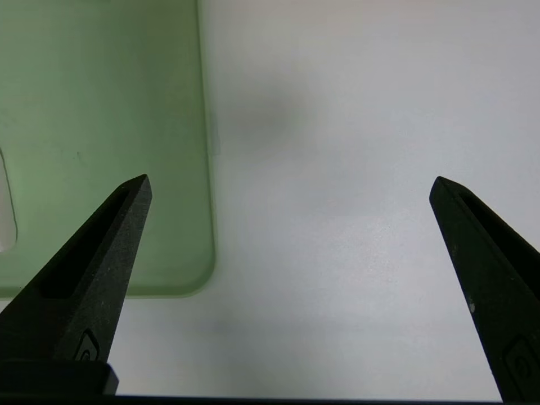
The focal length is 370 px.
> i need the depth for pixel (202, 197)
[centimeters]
About 28.4cm from the camera.
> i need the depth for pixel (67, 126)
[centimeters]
About 28.2cm from the camera.
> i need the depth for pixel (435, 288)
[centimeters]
About 28.6cm from the camera.
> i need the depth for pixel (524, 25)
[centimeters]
About 26.2cm from the camera.
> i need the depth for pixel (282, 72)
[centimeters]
About 27.2cm from the camera.
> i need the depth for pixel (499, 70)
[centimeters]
About 26.6cm from the camera.
